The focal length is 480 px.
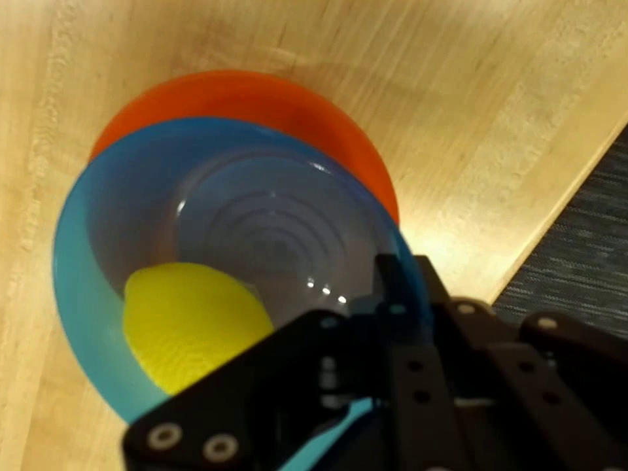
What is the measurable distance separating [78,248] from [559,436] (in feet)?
0.51

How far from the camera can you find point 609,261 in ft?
4.42

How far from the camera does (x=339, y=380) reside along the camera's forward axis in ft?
0.39

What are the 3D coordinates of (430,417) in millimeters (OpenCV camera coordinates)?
(20, 31, 80)

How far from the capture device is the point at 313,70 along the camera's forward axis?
20.1 cm

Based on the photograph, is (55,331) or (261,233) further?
(55,331)

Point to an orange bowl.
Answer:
(265, 95)

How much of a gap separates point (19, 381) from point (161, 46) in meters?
0.22

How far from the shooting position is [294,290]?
19.5cm

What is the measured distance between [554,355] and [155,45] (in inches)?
7.36

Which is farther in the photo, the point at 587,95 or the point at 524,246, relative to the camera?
the point at 524,246

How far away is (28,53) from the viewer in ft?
0.68

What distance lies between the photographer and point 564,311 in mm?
1430

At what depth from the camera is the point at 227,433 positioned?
8.5cm

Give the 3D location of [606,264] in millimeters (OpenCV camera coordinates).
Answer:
(829, 83, 1352)

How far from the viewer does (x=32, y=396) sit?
0.30 meters

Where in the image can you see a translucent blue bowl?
(88, 327)

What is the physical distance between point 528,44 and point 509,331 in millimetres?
128

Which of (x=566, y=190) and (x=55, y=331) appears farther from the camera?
(x=55, y=331)
